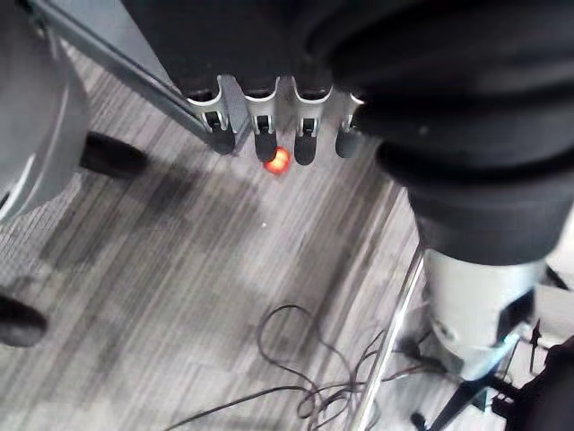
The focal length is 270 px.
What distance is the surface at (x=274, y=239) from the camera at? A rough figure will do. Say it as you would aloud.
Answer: Sixty-seven centimetres
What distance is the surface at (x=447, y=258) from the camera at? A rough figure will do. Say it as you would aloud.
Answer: Ten centimetres
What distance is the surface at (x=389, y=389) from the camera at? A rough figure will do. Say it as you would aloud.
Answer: Eighty-four centimetres
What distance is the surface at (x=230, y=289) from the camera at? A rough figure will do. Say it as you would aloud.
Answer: Sixty-three centimetres
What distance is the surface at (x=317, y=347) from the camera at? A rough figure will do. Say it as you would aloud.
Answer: Seventy-four centimetres
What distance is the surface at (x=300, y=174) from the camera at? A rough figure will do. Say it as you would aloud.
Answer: Sixty-eight centimetres
